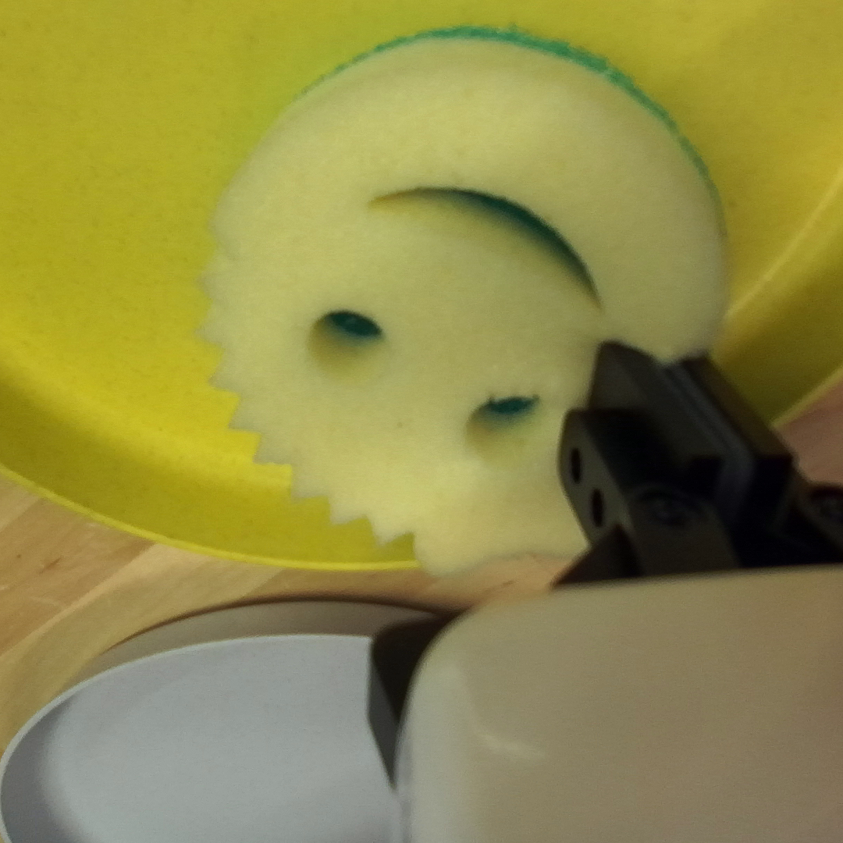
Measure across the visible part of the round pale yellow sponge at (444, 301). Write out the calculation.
True size ≈ 9.4 cm
Edge pixels: (324, 497), (589, 67)
Size in the image = sqrt((589 - 324)^2 + (497 - 67)^2) = 505 px
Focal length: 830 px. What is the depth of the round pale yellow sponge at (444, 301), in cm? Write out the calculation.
Depth = focal length * true size / size in the image = 830 * 9.4 / 505 = 15.4 cm
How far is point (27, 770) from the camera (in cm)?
31.2
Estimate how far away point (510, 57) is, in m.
0.127
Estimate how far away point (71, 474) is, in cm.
21.2
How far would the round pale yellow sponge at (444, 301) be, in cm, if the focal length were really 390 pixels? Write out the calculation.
Depth = focal length * true size / size in the image = 390 * 9.4 / 505 = 7.3 cm
